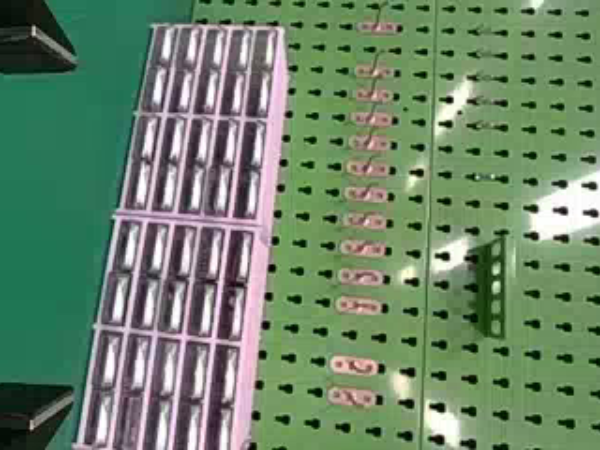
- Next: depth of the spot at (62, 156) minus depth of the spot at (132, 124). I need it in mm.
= -157
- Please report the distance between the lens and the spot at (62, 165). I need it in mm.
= 465
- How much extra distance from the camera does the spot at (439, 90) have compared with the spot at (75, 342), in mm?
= 270
